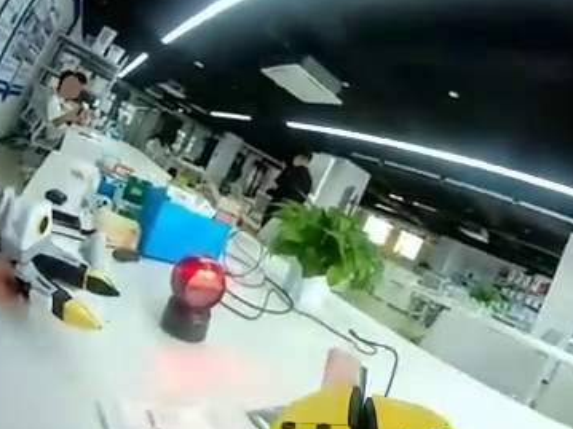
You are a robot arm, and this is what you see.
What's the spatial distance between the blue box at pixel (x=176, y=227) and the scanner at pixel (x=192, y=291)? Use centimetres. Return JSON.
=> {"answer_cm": 33.3}
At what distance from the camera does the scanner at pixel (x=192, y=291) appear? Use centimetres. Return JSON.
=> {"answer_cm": 50.5}
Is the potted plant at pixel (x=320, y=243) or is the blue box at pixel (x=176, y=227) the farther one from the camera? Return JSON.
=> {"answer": "potted plant"}
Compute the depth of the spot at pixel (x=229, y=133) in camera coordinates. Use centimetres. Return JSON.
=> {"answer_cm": 585.1}
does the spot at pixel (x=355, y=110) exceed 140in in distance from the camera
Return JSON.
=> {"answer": true}
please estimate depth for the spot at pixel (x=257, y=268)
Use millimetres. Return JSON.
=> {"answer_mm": 1186}
